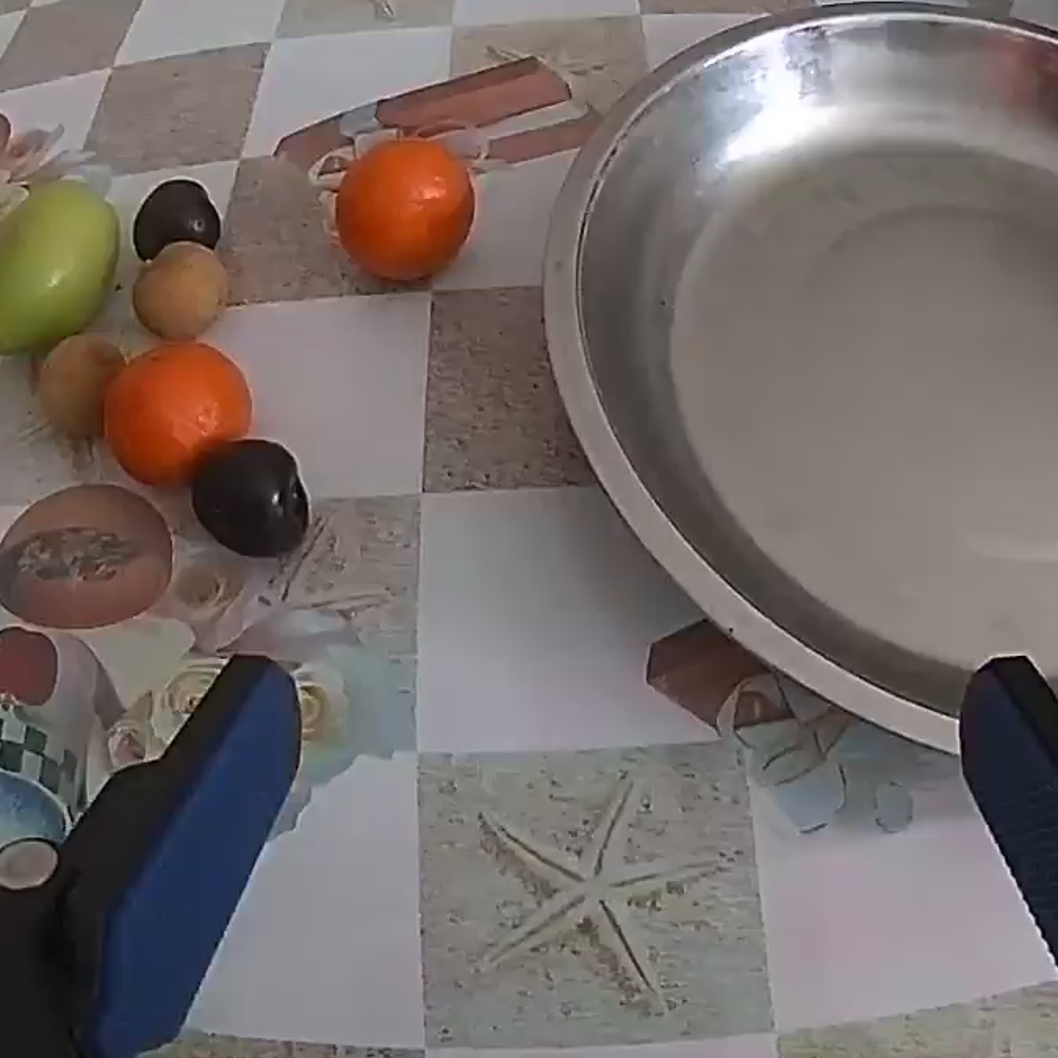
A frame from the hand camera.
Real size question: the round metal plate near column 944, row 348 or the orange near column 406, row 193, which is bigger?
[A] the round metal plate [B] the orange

A

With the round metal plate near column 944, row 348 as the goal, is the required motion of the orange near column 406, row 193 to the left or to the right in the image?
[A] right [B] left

A

